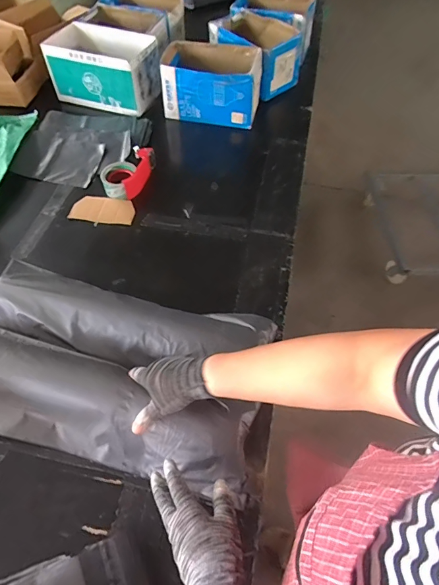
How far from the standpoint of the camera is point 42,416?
615mm

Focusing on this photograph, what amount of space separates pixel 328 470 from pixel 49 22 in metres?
1.83

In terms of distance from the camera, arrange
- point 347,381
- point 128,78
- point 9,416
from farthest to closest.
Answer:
1. point 128,78
2. point 9,416
3. point 347,381

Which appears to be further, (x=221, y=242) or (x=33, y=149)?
(x=33, y=149)

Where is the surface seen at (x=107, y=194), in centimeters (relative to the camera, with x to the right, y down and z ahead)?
(-29.5, -25.7, 98.5)

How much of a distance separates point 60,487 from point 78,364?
0.619 feet

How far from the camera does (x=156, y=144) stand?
1.29m

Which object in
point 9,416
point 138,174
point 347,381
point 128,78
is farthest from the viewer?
point 128,78

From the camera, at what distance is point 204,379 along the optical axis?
1.620ft

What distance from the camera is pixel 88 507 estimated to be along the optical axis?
568 millimetres

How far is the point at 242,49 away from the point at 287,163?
16.39 inches

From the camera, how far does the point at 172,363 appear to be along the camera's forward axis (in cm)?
53.6

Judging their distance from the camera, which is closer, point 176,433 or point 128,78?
point 176,433

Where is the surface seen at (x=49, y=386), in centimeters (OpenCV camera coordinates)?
(-27.0, 15.0, 59.8)

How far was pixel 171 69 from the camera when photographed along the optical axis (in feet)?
3.58

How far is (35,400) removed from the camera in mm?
605

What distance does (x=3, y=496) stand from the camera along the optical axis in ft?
1.89

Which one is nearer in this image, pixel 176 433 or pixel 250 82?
pixel 176 433

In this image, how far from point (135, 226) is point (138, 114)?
20.22 inches

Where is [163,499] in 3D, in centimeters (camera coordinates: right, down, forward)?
(-7.2, 26.5, 48.0)

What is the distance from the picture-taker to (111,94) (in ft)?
3.88

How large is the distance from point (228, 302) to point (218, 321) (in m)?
0.19

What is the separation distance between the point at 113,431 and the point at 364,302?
172.0cm
